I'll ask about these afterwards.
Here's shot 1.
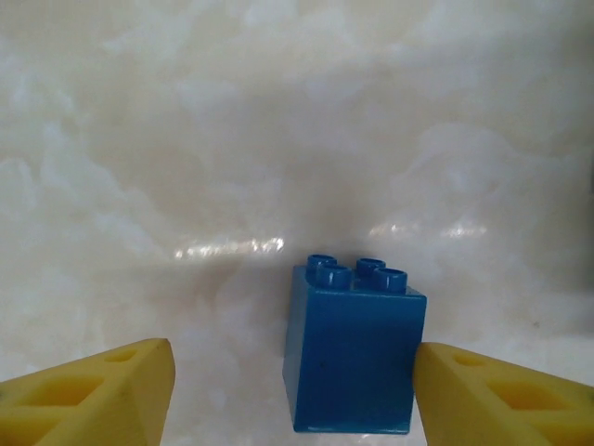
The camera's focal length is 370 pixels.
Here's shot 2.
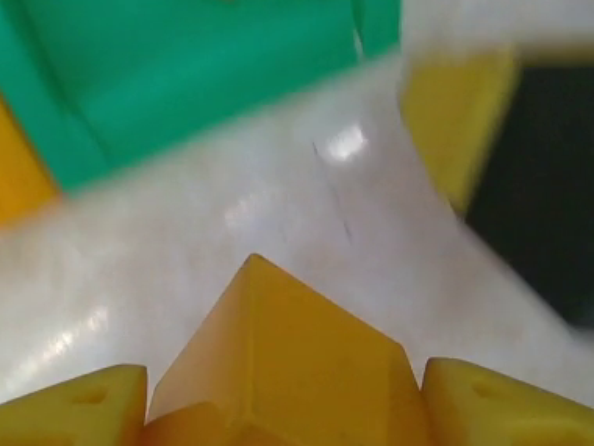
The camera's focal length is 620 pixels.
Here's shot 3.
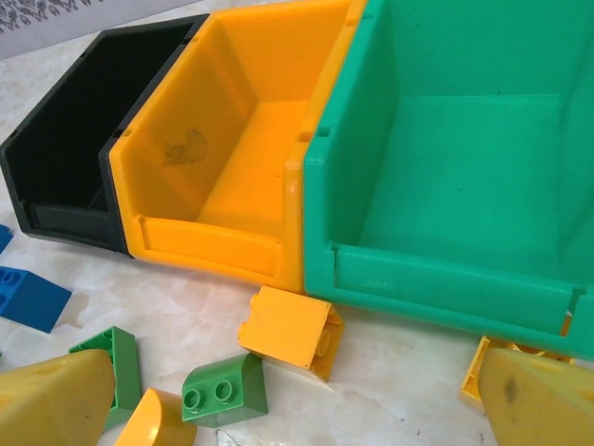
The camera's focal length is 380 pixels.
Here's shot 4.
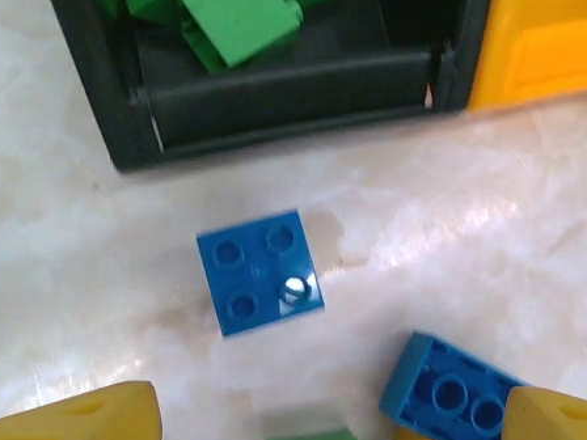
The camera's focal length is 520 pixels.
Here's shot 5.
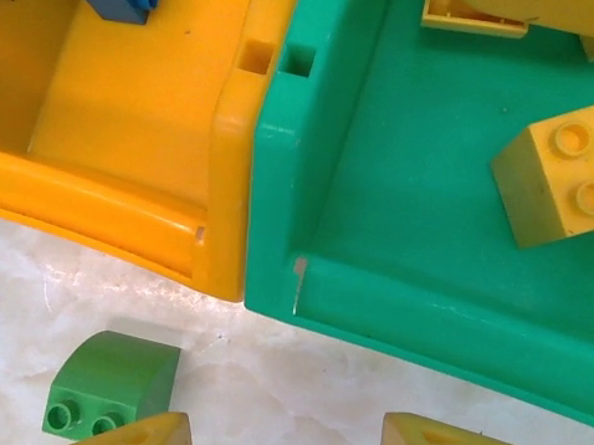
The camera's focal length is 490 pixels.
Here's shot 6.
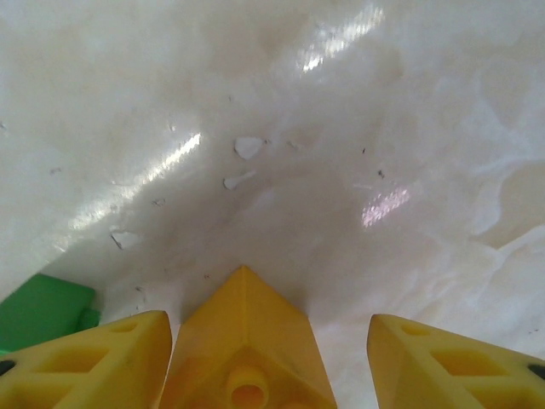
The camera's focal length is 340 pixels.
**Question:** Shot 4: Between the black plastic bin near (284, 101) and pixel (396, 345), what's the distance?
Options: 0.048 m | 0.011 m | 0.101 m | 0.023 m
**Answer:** 0.101 m

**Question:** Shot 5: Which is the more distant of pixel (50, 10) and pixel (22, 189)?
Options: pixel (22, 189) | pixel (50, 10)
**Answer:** pixel (50, 10)

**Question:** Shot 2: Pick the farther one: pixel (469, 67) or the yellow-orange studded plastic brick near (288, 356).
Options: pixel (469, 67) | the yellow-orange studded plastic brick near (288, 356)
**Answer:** pixel (469, 67)

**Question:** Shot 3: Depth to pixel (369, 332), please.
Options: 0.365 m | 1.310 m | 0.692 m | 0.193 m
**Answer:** 0.193 m

